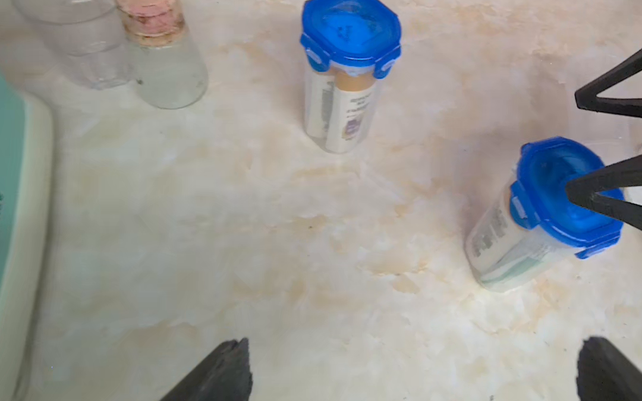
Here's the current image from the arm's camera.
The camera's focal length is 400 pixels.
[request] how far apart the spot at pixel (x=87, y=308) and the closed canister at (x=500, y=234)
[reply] roughly 33.1cm
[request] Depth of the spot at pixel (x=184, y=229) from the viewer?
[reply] roughly 39.8cm
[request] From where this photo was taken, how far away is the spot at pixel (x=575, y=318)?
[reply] roughly 37.2cm
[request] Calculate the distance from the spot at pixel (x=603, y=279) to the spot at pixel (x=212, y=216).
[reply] roughly 40.3cm
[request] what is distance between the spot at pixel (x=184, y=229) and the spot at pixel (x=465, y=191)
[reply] roughly 28.0cm
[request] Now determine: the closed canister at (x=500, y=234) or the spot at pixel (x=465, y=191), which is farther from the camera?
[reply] the spot at pixel (x=465, y=191)
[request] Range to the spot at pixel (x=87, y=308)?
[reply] roughly 37.0cm
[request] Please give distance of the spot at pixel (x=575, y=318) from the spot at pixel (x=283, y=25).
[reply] roughly 46.7cm
